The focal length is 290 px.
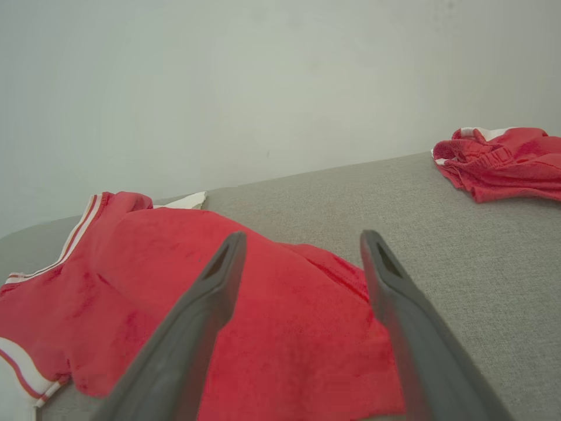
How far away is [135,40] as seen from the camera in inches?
23.13

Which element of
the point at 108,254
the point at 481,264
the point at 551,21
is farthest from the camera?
the point at 551,21

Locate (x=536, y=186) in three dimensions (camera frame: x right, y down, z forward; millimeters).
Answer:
(245, -24, 249)

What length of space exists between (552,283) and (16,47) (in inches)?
35.98

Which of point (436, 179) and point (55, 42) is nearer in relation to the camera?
point (436, 179)

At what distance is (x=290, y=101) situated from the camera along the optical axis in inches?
23.66

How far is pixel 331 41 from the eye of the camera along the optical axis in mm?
546

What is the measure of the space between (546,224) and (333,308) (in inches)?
8.26

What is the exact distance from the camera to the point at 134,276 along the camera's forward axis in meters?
0.23

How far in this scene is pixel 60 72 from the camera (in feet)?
2.06

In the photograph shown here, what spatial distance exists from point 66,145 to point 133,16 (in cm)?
32.0

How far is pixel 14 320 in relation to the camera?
258mm

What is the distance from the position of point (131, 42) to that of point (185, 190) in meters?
0.30

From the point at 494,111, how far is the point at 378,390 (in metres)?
0.64

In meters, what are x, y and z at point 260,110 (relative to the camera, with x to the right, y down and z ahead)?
(-0.039, -0.206, 0.617)

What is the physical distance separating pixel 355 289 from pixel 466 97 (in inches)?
21.68

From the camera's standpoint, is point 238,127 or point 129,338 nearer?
point 129,338

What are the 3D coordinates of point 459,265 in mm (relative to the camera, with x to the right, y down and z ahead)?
(139, 43, 208)

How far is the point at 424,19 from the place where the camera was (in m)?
0.51

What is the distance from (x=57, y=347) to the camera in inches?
8.69

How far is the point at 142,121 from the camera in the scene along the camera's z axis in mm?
653

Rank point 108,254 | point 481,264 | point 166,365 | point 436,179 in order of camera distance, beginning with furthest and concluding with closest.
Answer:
point 436,179, point 108,254, point 481,264, point 166,365

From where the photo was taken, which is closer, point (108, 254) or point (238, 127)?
point (108, 254)
